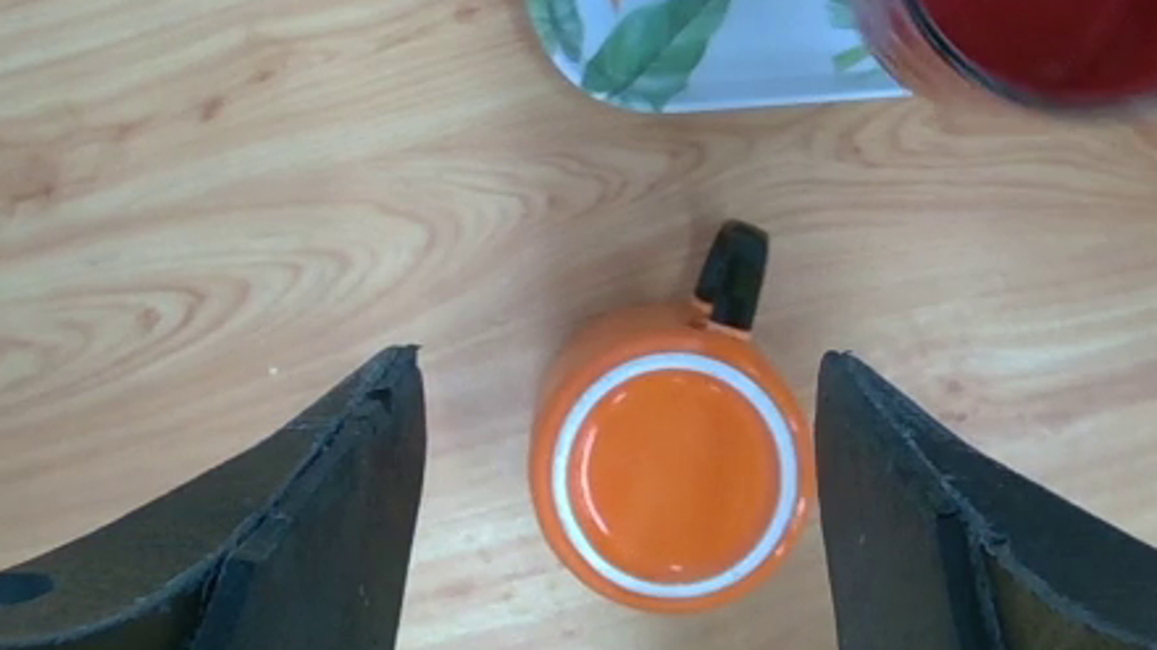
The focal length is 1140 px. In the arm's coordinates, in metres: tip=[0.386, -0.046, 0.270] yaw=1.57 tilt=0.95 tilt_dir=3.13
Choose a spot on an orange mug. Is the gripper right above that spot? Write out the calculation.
Orange mug: pixel (674, 461)
Where the gripper would land: (608, 327)
Offset right in the image ≈ 0.019 m
Offset up in the image ≈ -0.037 m
Image right, in the arm's axes = (cos(yaw), sin(yaw)) = (cos(1.57), sin(1.57)) = (0.001, 1.000)
Image up, in the arm's axes = (-sin(yaw), cos(yaw)) = (-1.000, 0.001)
Move = offset right · image right + offset up · image up = 0.019 · (0.001, 1.000) + (-0.037) · (-1.000, 0.001) = (0.037, 0.019) m
Target = tip + move = (0.386, -0.046) + (0.037, 0.019) = (0.423, -0.027) m
Length of the move = √(0.037² + 0.019²) = 0.042 m
Lined up (within 0.02 m)? 0.042 ≥ 0.02, so no
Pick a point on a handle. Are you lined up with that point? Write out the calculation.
Handle: pixel (727, 290)
Where the gripper would land: (608, 327)
Offset right in the image ≈ 0.036 m
Offset up in the image ≈ 0.012 m
Image right, in the arm's axes = (cos(yaw), sin(yaw)) = (cos(1.57), sin(1.57)) = (0.001, 1.000)
Image up, in the arm's axes = (-sin(yaw), cos(yaw)) = (-1.000, 0.001)
Move = offset right · image right + offset up · image up = 0.036 · (0.001, 1.000) + 0.012 · (-1.000, 0.001) = (-0.012, 0.036) m
Target = tip + move = (0.386, -0.046) + (-0.012, 0.036) = (0.374, -0.010) m
Length of the move = √((-0.012)² + 0.036²) = 0.038 m
Lined up (within 0.02 m)? 0.038 ≥ 0.02, so no
